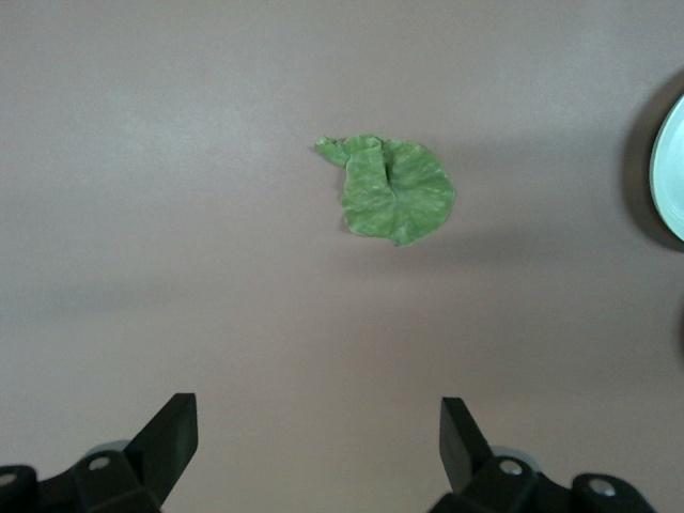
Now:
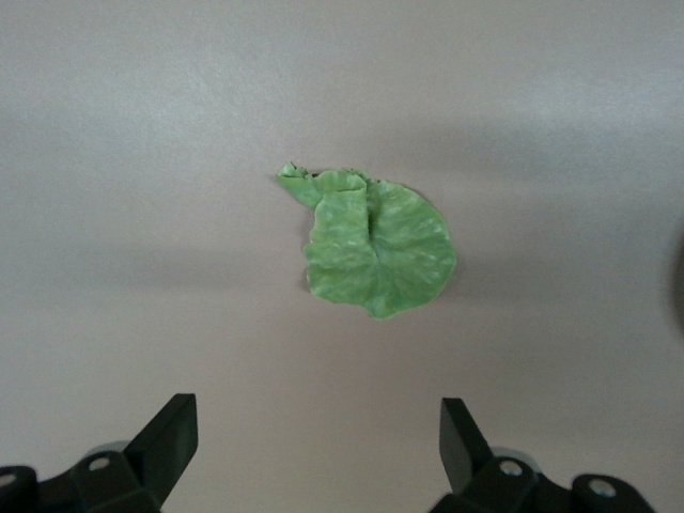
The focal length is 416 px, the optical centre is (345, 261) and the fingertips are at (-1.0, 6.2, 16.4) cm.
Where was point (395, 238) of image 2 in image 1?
[407, 181]
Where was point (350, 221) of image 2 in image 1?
[372, 171]
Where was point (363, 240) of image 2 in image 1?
[383, 184]
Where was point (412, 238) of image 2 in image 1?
[419, 179]
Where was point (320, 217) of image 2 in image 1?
[350, 172]
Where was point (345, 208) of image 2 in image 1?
[368, 162]
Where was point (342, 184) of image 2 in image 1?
[363, 144]
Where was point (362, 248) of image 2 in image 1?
[384, 190]
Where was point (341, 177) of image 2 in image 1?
[362, 140]
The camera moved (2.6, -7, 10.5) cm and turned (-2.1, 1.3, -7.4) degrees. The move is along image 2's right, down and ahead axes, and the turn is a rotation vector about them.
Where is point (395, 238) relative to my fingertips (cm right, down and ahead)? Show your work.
Match in image 1: (407, 181)
Lens distortion: small
With the camera's turn undone = (407, 181) rotated by (2.1, -1.3, 7.4) degrees = (409, 174)
Parallax in y = 174 - 238 = -64 px
Pixels from centre = 174 - 261 = -87 px
Depth = (focal length × move down - pixels from centre × move ahead) / parallax = (416 × (-7) - (-87) × 10.5) / (-64) = (-2912 - (-913.5)) / (-64) = -1998.5 / (-64) = 31.2 cm
Right of the camera = (x - centre x) × depth / focal length = (395 - 345) × 31.2 / 416 = 3.8 cm
Down from the camera = (y - centre y) × depth / focal length = (238 - 261) × 31.2 / 416 = -1.7 cm
From the fingertips = (right, down, depth) - fingertips = (3.8, -1.7, 31.2) - (-1.0, 6.2, 16.4) = (4.8, -7.9, 14.8) cm
Between the fingers? no
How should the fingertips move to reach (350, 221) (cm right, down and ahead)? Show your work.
Match in image 1: (372, 171)
Lens distortion: small
With the camera's turn undone = (372, 171) rotated by (2.1, -1.3, 7.4) degrees = (375, 159)
Parallax in y = 159 - 221 = -62 px
Pixels from centre = 159 - 261 = -102 px
Depth = (focal length × move down - pixels from centre × move ahead) / parallax = (416 × (-7) - (-102) × 10.5) / (-62) = (-2912 - (-1071)) / (-62) = -1841 / (-62) = 29.7 cm
Right of the camera = (x - centre x) × depth / focal length = (350 - 345) × 29.7 / 416 = 0.4 cm
Down from the camera = (y - centre y) × depth / focal length = (221 - 261) × 29.7 / 416 = -2.9 cm
From the fingertips = (right, down, depth) - fingertips = (0.4, -2.9, 29.7) - (-1.0, 6.2, 16.4) = (1.4, -9.1, 13.3) cm
Between the fingers? no
